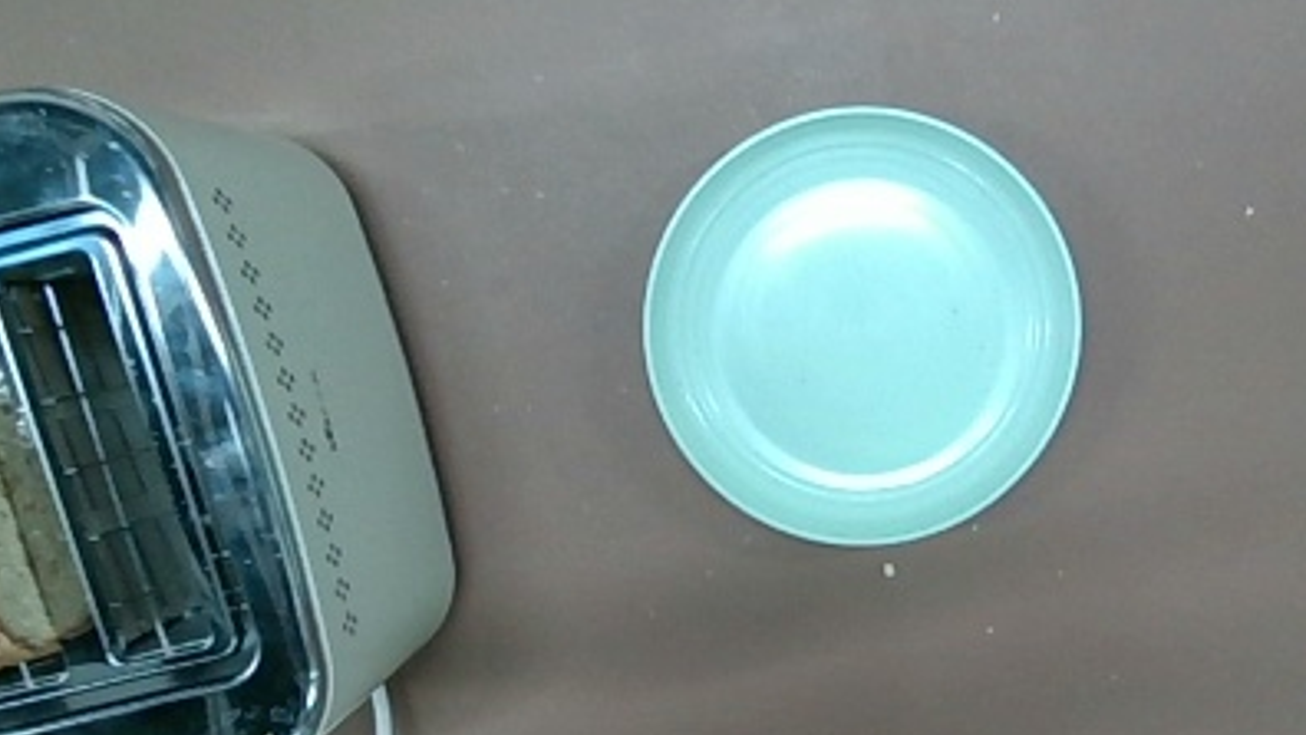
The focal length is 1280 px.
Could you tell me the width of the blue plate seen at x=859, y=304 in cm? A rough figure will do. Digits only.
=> 20
